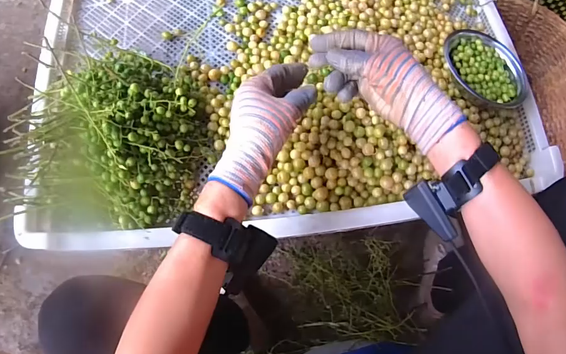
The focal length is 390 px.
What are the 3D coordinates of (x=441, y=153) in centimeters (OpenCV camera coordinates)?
(15.2, -2.0, 34.7)

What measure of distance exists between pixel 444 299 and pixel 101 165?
0.588 metres

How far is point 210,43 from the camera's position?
0.580 meters

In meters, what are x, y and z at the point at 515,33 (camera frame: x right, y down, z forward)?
(0.628, -0.354, 0.830)

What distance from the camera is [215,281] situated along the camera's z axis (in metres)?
0.320

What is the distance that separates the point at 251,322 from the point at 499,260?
1.498 ft

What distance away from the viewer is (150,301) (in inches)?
11.04

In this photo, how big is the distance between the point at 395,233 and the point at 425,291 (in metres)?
0.157

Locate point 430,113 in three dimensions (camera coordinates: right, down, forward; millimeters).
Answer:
(141, -57, 341)

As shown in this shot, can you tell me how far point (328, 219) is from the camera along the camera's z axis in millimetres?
474

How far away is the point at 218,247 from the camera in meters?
0.316

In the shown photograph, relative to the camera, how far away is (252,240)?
1.190ft

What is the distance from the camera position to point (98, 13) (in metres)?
0.587

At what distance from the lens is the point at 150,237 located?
0.452 m

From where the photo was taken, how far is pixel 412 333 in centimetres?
56.4
